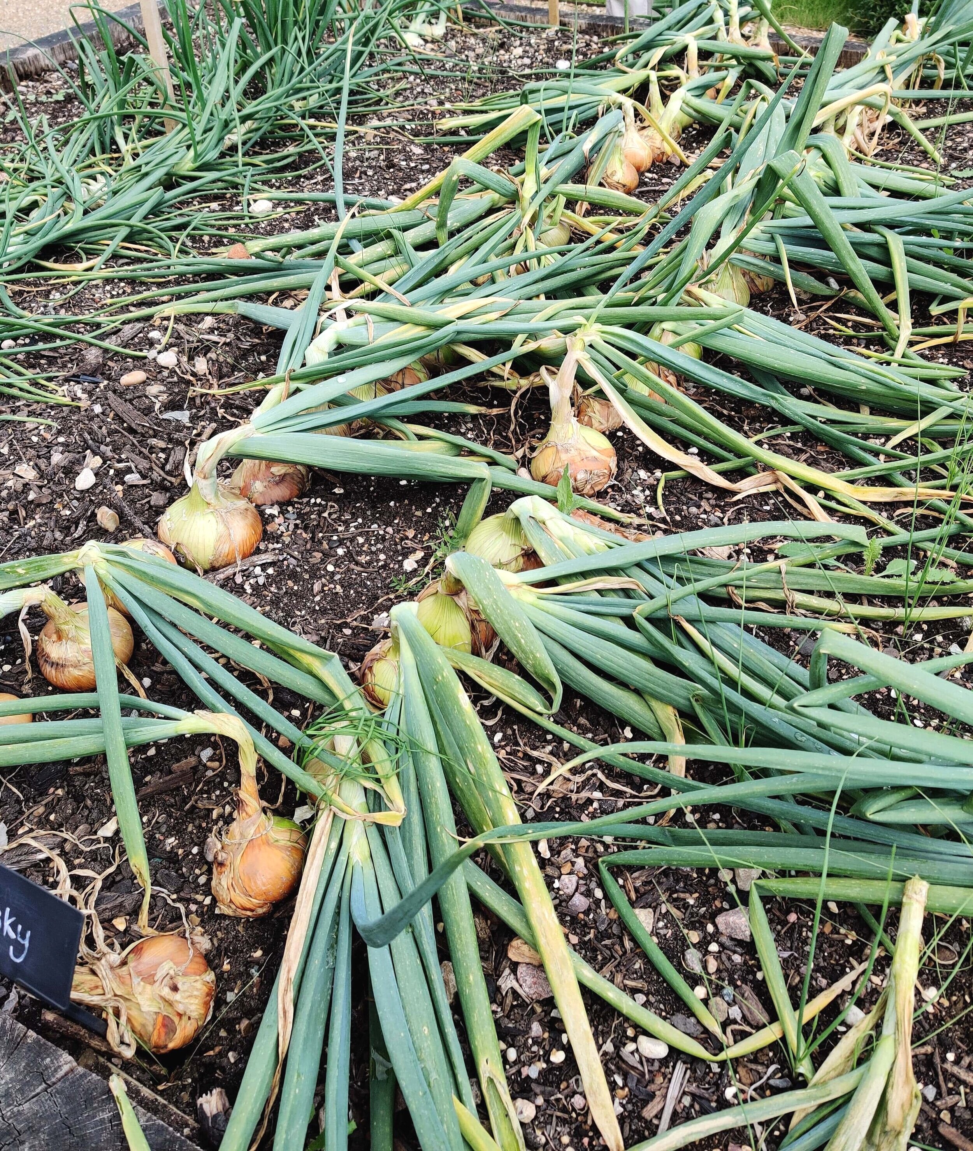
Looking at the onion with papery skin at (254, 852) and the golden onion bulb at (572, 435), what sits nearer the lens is the onion with papery skin.
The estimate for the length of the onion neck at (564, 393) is 3.8 inches.
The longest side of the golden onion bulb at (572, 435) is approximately 5.6 inches.
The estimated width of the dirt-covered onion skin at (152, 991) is 3.0 inches.
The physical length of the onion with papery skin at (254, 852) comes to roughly 4.8 inches.
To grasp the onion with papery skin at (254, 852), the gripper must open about 2.7 inches.
